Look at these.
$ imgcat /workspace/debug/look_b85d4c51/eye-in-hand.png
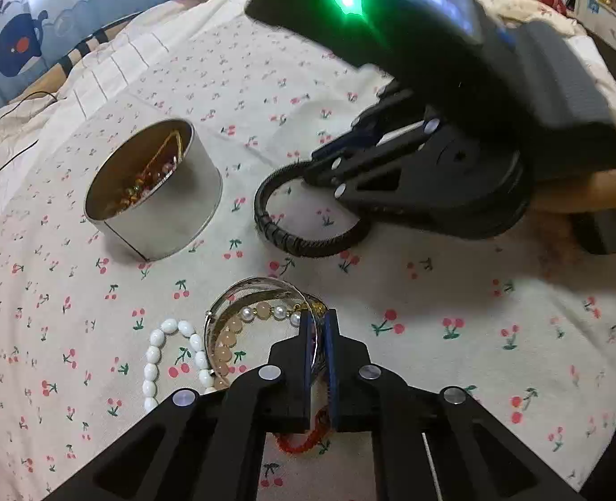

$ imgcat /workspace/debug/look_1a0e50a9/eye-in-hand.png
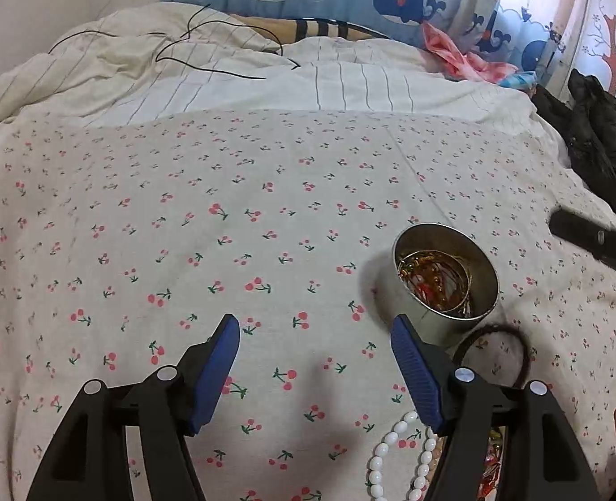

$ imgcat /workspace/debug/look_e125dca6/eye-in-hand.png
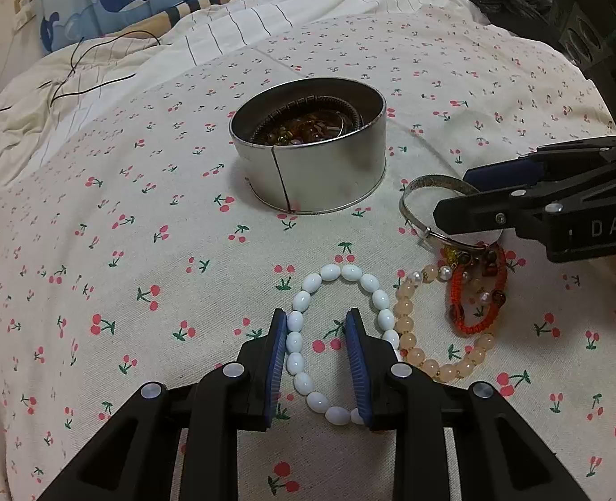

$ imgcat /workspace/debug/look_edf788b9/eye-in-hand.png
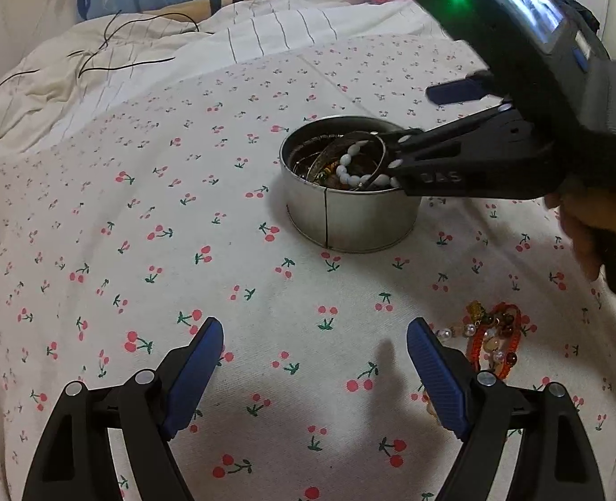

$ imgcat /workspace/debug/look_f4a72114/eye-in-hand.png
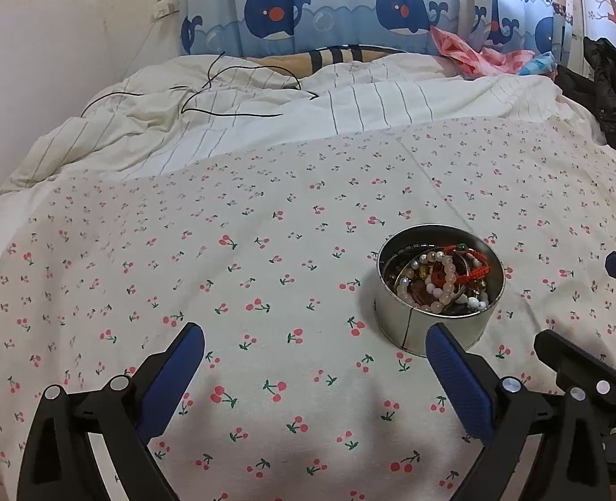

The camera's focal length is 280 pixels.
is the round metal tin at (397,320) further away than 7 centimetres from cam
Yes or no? yes
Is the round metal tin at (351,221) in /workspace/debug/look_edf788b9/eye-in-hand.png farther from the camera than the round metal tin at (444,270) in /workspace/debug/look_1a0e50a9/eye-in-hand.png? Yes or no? no
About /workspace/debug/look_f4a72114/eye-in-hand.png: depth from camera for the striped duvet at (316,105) roughly 53.1 centimetres
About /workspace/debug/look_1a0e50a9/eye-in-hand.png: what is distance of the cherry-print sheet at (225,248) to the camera roughly 22.5 centimetres
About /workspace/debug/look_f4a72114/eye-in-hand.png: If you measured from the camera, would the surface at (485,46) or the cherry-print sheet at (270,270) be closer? the cherry-print sheet at (270,270)
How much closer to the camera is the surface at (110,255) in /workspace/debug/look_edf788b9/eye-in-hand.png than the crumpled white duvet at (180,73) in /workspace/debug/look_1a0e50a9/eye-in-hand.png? 32.2 centimetres
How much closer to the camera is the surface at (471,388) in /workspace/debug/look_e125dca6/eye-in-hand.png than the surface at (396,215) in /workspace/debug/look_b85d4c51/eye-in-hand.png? 3.6 centimetres
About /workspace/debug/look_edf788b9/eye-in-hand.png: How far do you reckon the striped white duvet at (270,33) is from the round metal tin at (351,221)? roughly 51.8 centimetres
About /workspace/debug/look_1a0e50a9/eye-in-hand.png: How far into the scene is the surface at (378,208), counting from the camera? roughly 29.4 centimetres
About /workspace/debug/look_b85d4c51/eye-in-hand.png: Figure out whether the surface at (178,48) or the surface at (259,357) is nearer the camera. the surface at (259,357)
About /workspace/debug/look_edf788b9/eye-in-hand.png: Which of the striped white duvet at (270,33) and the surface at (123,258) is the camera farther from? the striped white duvet at (270,33)
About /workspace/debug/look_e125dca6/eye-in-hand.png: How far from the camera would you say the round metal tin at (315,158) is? roughly 13.3 centimetres
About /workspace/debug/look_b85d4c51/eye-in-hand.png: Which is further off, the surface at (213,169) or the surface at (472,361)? the surface at (213,169)
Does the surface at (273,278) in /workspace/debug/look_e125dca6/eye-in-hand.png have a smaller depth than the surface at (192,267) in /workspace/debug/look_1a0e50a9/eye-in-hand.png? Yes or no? yes
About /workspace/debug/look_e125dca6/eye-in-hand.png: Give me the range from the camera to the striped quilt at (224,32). roughly 42.2 centimetres
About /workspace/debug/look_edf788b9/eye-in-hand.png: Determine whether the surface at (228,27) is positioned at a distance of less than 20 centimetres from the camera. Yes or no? no
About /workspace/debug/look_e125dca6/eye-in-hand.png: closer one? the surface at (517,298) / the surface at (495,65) the surface at (517,298)
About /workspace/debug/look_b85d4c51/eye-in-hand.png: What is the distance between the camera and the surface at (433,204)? roughly 7.6 centimetres
